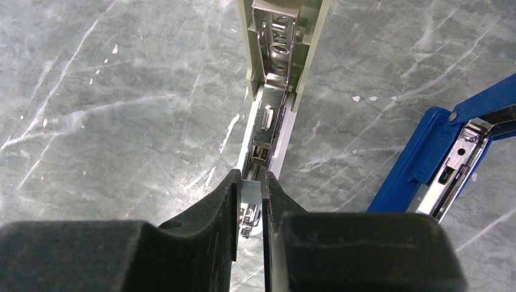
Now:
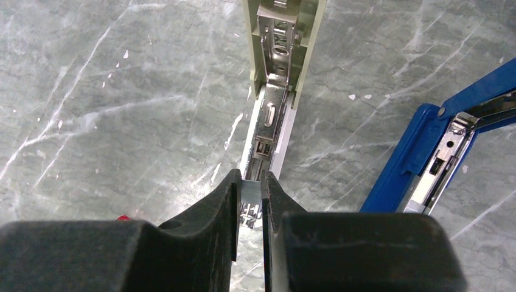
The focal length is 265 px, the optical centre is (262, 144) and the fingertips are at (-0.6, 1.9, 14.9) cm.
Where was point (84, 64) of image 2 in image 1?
[70, 59]
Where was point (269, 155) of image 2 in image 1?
[267, 160]
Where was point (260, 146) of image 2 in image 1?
[257, 151]
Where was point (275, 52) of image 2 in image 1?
[274, 50]
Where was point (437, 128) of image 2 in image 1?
[448, 134]
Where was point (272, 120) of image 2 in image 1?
[270, 124]
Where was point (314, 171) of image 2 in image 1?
[314, 176]
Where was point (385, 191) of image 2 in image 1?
[389, 199]
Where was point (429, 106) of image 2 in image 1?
[439, 110]
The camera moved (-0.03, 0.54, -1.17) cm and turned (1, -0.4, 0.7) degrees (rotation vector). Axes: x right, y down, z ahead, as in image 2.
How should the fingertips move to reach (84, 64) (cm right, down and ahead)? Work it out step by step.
In image 1: (70, 59)
Lens distortion: small
Without the rotation = (70, 59) rotated by (-1, 0.4, -0.7) degrees = (73, 67)
Parallax in x = 73 - 84 = -11 px
Pixels from centre = 73 - 262 = -189 px
Depth = (focal length * move right - pixels from centre * move ahead) / parallax = (265 * (-0.03) - (-189) * (-1.17)) / (-11) = (-7.95 - 221.13) / (-11) = -229.08 / (-11) = 20.8 cm
Right of the camera ≈ -14.2 cm
Down from the camera ≈ -6.4 cm
Offset = (right, down, depth) - fingertips = (-14.2, -6.4, 20.8) - (-0.6, 1.9, 14.9) = (-13.6, -8.3, 5.9) cm
Would the fingertips close on that exact spot? no
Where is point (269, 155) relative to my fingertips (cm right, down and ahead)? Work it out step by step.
In image 1: (267, 160)
Lens distortion: small
Without the rotation = (267, 160) rotated by (-1, 0.4, -0.7) degrees = (269, 165)
Parallax in y = 165 - 155 = 10 px
Pixels from centre = 165 - 144 = 21 px
Depth = (focal length * move down - pixels from centre * move ahead) / parallax = (265 * 0.54 - 21 * (-1.17)) / 10 = (143.1 - (-24.57)) / 10 = 167.67 / 10 = 16.8 cm
Right of the camera = (x - centre x) * depth / focal length = (269 - 262) * 16.8 / 265 = 0.4 cm
Down from the camera = (y - centre y) * depth / focal length = (155 - 144) * 16.8 / 265 = 0.7 cm
Offset = (right, down, depth) - fingertips = (0.4, 0.7, 16.8) - (-0.6, 1.9, 14.9) = (1.0, -1.2, 1.9) cm
Would the fingertips close on that exact spot? no
